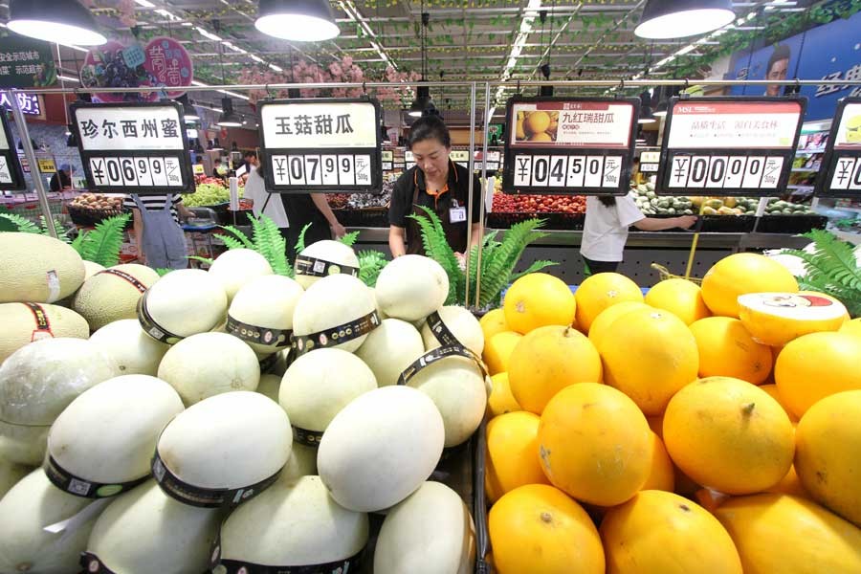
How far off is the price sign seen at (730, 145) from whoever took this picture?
around 1134 millimeters

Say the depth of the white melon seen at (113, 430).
around 570 millimeters

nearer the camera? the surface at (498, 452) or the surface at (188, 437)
the surface at (188, 437)

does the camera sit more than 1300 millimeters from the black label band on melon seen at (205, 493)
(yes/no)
no

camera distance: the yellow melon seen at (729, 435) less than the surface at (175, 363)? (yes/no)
yes

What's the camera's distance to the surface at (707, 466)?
around 598 millimeters

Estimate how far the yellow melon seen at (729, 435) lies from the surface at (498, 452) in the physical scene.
around 294 millimeters

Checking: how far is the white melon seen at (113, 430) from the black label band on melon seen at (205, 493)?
around 142 millimeters

